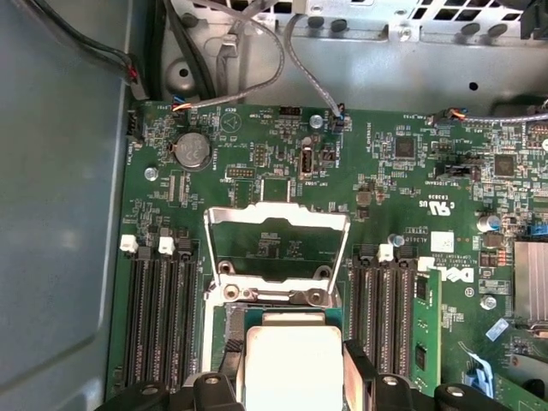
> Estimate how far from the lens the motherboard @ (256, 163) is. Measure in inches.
Approximately 8 inches.
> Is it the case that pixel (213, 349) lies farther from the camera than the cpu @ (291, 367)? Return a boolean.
True
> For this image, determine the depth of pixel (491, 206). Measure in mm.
Approximately 193 millimeters.
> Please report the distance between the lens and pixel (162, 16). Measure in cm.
Approximately 22 centimeters.
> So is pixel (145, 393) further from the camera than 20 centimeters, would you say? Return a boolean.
False
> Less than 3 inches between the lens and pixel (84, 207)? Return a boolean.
False
